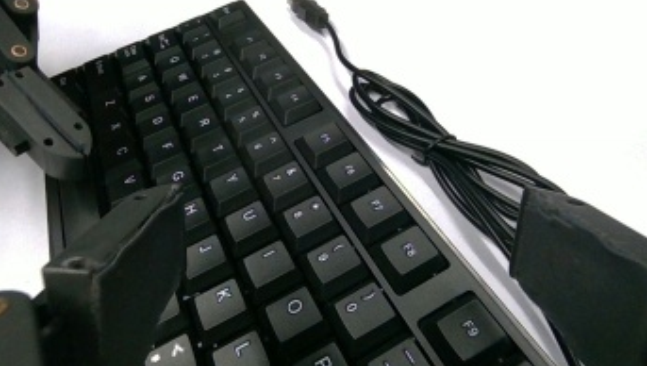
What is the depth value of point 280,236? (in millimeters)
About 146 mm.
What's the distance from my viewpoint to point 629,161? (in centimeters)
Around 17 cm.
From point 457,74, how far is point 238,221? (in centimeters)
About 14 cm.
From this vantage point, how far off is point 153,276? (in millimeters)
Maybe 73 mm.
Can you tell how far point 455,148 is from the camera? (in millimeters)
It's roughly 167 mm from the lens.
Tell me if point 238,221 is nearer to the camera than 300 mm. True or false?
true
